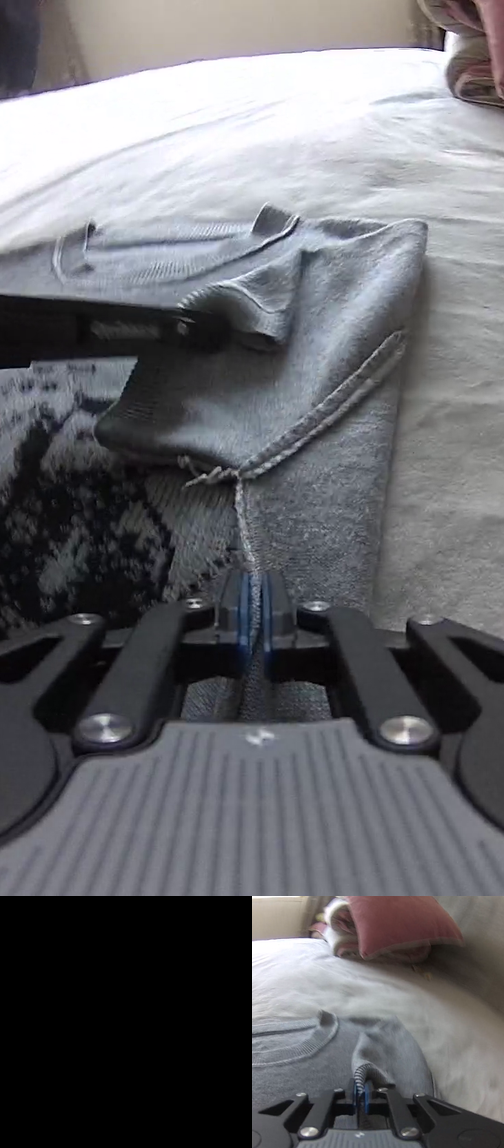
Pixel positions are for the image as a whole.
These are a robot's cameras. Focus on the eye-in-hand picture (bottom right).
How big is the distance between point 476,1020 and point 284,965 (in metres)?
0.592

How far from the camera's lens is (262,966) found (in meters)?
0.424

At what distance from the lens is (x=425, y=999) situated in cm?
44.4

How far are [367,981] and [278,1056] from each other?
33.5 cm

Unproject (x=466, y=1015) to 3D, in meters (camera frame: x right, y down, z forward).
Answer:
(0.251, -0.023, 0.443)

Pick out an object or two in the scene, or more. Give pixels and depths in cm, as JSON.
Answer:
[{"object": "grey knitted sweater", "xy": [253, 1075], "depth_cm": 13.5}]

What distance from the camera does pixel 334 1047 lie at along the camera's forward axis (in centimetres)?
20.4

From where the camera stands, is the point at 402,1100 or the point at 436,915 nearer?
the point at 402,1100

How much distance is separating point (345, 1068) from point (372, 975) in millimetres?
391

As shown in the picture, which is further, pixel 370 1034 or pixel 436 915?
pixel 436 915

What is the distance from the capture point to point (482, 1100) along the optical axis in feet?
0.644

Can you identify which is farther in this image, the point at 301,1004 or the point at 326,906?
the point at 326,906

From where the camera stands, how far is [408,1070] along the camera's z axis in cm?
19.1

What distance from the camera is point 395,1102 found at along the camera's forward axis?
92 mm

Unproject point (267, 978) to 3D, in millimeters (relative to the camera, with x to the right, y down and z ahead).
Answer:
(-266, -115, 348)

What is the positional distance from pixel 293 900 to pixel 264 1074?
89.52 inches

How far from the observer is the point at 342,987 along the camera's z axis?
1.253ft

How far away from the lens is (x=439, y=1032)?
320mm
